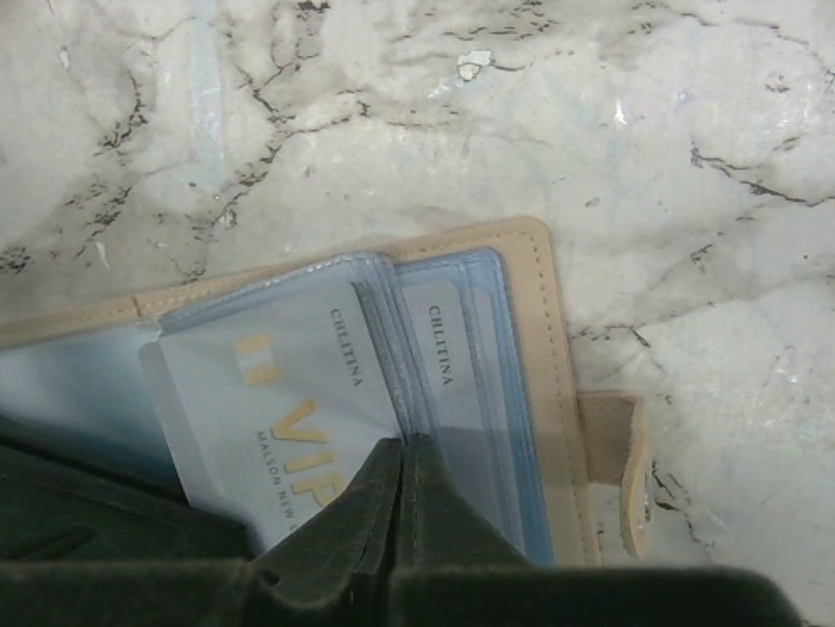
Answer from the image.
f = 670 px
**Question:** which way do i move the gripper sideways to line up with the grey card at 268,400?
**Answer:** left

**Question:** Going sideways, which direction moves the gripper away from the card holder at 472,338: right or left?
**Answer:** left

